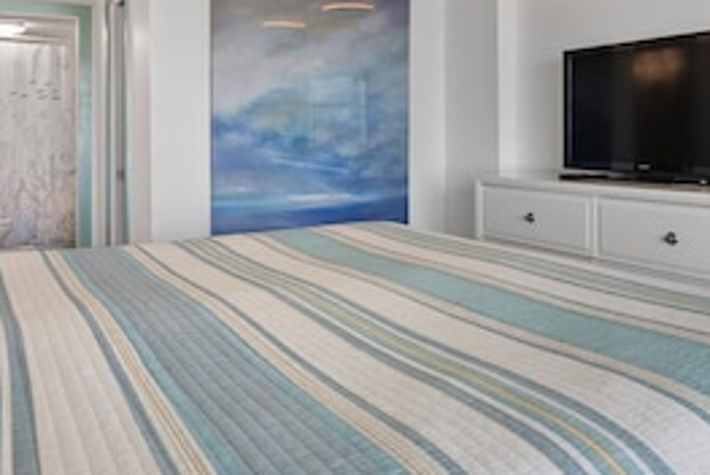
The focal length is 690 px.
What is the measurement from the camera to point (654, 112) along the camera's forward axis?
302 cm

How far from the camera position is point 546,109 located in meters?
3.86

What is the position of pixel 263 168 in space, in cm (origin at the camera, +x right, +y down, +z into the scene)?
(-50, -41, 382)

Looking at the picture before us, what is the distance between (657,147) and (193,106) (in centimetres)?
231

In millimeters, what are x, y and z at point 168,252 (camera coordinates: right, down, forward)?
(-543, 24, 2077)

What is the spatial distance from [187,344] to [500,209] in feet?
8.77

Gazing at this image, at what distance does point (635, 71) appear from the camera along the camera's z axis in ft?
10.1

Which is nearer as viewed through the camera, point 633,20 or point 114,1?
point 633,20

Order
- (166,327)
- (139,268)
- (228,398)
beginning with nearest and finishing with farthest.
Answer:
(228,398) → (166,327) → (139,268)

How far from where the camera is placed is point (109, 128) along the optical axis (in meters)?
4.70

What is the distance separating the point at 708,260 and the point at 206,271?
190 centimetres

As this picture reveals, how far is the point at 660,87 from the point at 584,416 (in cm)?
256

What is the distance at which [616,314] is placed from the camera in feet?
4.14

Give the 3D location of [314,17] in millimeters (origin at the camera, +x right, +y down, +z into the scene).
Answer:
(-231, -1287, 3833)

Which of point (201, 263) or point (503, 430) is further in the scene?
point (201, 263)

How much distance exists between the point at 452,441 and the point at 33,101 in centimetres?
571

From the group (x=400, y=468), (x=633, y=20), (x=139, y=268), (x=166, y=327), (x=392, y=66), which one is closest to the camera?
(x=400, y=468)

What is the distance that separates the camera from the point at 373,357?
1101mm

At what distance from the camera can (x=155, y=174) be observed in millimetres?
3557

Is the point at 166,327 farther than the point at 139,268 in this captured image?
No

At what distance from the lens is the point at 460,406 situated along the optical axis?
90cm

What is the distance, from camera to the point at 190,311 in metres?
1.38

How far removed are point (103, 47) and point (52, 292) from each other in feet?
12.1
